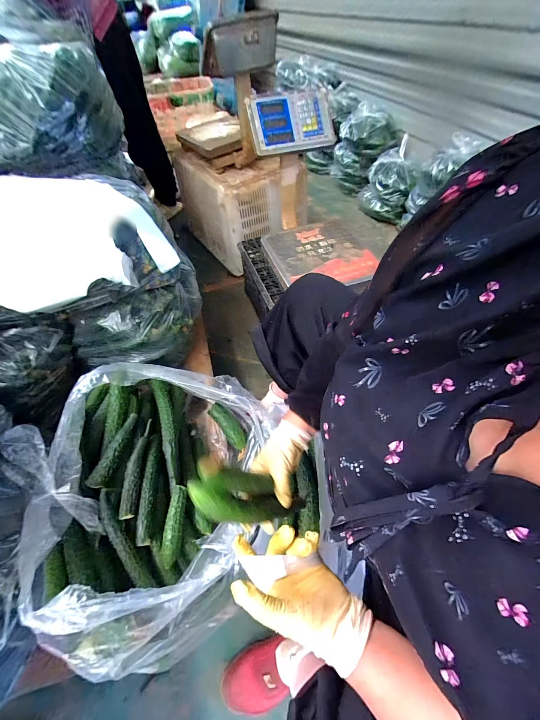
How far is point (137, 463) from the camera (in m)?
0.540
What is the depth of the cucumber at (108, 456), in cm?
56.8
